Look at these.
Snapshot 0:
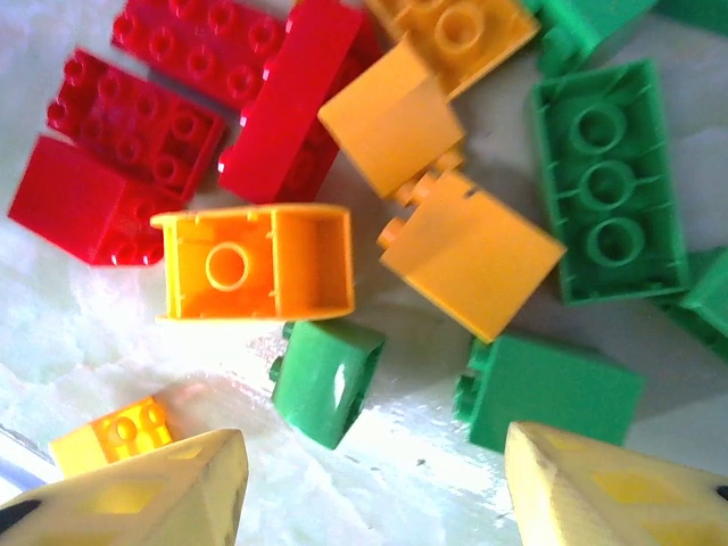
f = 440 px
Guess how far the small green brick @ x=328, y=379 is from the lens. 13.3 centimeters
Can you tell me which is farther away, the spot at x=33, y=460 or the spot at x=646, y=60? the spot at x=33, y=460
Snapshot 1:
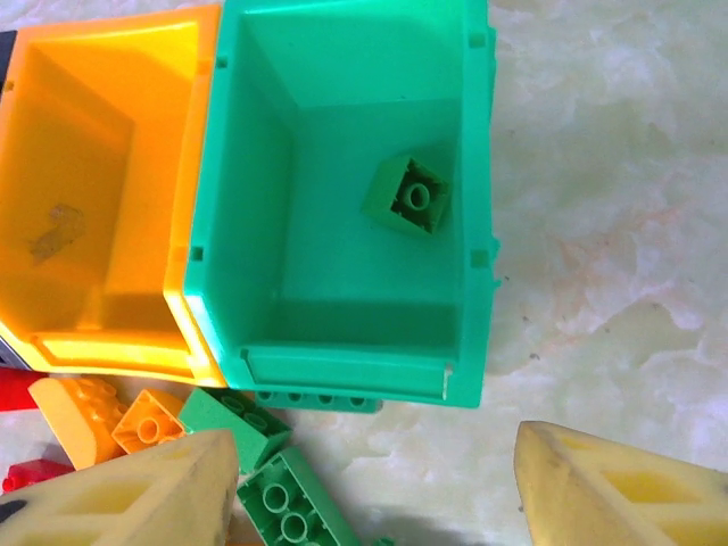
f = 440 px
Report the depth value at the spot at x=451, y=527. 21.4 centimeters
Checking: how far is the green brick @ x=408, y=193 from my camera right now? 22.3 centimeters
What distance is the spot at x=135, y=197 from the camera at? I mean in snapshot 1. 28.7 centimeters
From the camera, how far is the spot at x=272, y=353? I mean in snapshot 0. 16.6 centimeters
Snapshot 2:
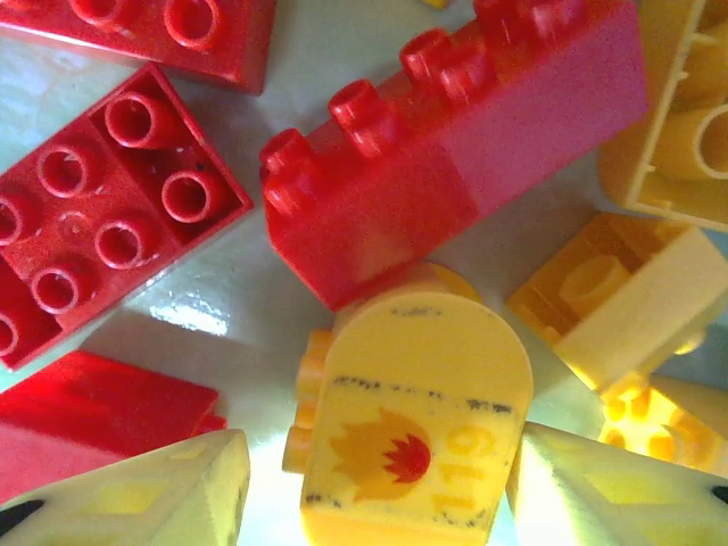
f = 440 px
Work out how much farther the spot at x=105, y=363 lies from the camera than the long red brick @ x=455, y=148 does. 4.2 centimeters
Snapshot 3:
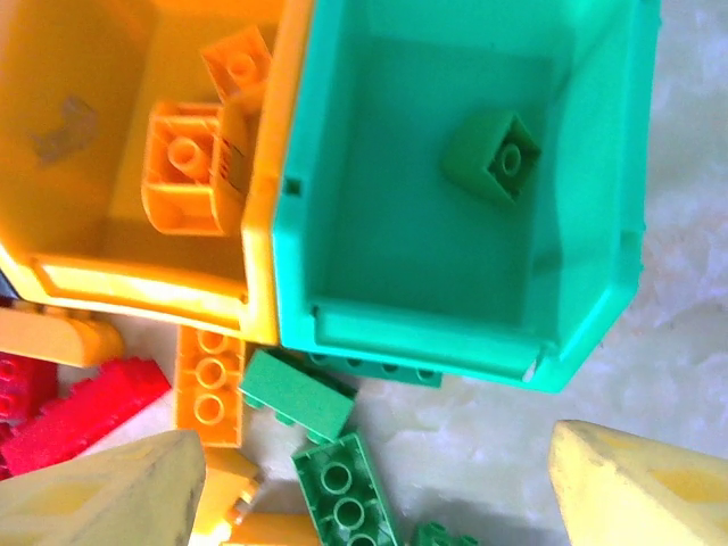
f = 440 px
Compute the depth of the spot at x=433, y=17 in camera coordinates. 21.8 centimeters
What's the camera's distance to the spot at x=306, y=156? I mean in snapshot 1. 26.6 centimeters
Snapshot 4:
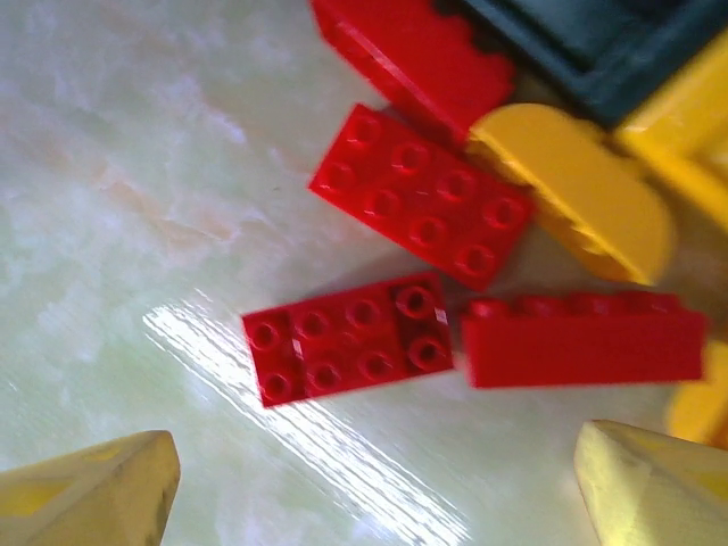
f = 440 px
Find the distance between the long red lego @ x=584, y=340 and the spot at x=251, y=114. 13.2 centimeters
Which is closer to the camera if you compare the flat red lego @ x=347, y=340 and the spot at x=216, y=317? the flat red lego @ x=347, y=340
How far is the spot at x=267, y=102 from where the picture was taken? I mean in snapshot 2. 9.9 centimeters
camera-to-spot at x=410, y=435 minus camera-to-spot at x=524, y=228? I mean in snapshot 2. -2.4 centimeters
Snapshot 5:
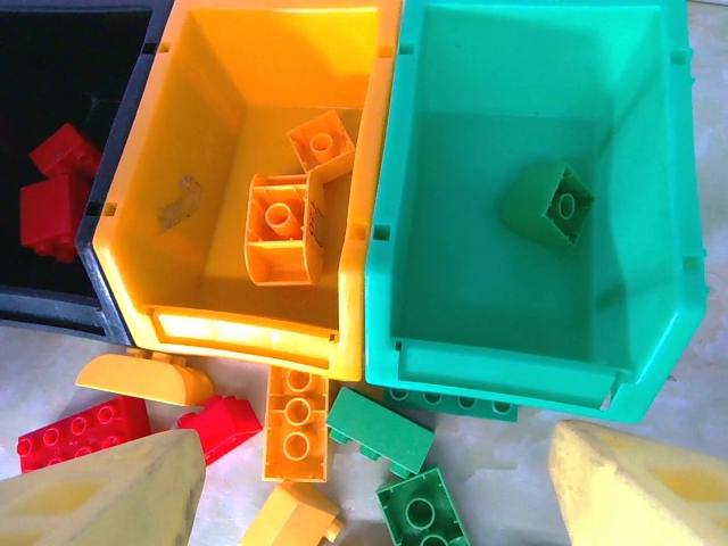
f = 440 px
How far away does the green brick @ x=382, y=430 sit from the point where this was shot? 20.2 centimeters
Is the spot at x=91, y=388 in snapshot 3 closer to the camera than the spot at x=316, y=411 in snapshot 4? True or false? false
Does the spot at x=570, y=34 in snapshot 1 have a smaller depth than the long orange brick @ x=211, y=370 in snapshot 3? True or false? false
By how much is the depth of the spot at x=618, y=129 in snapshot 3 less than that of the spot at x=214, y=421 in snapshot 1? 6.7 centimeters
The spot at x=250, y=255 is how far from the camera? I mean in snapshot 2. 10.7 centimeters
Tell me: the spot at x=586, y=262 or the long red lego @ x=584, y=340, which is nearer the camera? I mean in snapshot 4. the long red lego @ x=584, y=340
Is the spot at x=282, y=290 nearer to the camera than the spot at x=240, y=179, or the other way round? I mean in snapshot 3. the spot at x=282, y=290
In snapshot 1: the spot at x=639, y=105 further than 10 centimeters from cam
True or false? true
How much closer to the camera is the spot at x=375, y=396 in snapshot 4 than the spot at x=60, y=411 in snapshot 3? 3.7 centimeters
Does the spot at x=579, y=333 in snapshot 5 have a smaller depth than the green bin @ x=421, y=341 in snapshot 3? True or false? false
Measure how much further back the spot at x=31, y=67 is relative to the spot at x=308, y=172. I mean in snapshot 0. 3.9 centimeters
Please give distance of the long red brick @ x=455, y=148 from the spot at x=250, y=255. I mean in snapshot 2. 5.8 centimeters
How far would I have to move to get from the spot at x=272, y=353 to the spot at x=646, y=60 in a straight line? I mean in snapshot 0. 14.9 centimeters
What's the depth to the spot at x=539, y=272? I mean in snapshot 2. 10.6 centimeters
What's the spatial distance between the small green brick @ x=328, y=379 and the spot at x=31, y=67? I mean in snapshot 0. 18.3 centimeters
